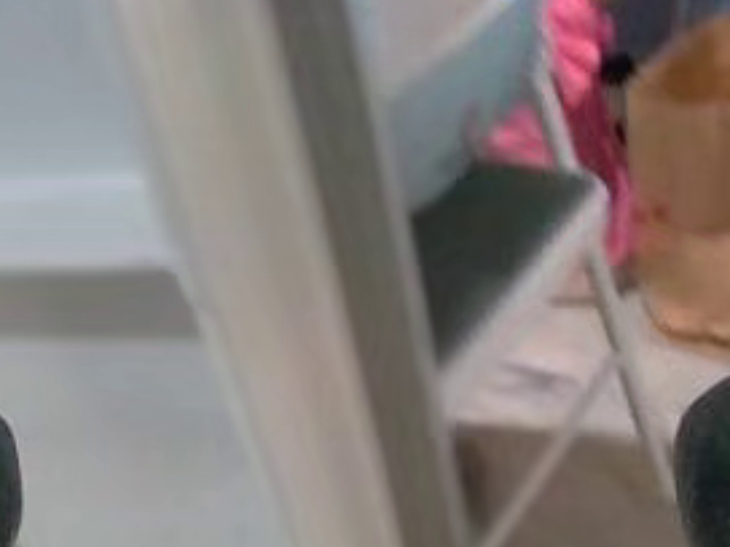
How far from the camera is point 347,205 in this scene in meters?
0.485

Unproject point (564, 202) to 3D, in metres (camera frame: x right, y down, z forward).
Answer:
(0.165, -0.057, 0.930)

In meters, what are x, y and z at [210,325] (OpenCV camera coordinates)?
(-0.066, 0.023, 0.460)

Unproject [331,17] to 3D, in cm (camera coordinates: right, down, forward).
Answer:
(-1.4, -10.0, 44.2)

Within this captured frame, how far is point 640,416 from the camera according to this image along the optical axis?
1.114 meters

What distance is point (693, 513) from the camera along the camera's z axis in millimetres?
100

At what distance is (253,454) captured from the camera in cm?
49.2

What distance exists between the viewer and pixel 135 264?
480 mm

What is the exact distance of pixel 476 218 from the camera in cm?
91.9

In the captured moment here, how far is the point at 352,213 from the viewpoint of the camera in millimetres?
488

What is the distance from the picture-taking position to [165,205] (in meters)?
0.428

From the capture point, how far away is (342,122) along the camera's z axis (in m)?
0.464
